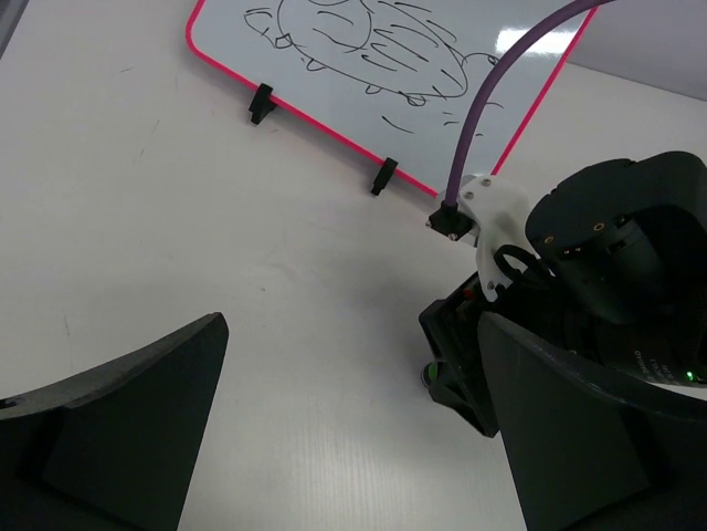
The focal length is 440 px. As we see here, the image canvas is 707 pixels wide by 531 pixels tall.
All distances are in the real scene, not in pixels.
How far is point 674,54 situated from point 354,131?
605 mm

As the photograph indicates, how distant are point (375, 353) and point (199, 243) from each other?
0.183 m

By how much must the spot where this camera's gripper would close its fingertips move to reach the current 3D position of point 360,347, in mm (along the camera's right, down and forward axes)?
(6, 49, 234)

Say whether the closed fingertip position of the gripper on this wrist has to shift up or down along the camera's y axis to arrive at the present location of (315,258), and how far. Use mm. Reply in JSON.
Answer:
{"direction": "up", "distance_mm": 30}

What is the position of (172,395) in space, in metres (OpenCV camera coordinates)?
(-0.046, 0.031, 0.107)

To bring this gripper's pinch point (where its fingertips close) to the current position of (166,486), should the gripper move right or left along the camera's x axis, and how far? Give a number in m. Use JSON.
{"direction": "left", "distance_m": 0.044}

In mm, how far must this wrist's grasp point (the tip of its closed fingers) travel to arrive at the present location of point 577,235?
111

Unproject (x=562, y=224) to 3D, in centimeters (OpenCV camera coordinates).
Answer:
(9.5, -2.2, 19.7)

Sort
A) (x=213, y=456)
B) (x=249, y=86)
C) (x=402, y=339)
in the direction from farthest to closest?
(x=249, y=86), (x=402, y=339), (x=213, y=456)

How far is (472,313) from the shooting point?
0.898ft

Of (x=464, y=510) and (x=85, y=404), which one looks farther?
(x=464, y=510)

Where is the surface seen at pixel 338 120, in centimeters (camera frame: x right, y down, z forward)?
(-1.8, -15.6, 44.3)

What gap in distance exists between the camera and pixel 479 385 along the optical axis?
283mm

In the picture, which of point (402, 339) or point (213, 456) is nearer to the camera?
point (213, 456)

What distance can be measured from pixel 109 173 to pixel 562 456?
41.6 cm

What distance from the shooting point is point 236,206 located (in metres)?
0.407

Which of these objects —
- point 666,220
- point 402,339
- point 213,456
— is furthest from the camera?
point 402,339

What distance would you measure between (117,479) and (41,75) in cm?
46.9

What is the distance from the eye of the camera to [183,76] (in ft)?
1.487

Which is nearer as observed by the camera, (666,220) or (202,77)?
(666,220)

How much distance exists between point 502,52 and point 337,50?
166 mm

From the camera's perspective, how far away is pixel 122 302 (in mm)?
343

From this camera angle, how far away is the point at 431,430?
370 millimetres

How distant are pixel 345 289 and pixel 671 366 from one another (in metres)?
0.259

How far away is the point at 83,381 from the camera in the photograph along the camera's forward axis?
0.286ft

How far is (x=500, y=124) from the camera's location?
0.438 m

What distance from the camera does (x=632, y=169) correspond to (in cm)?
19.2
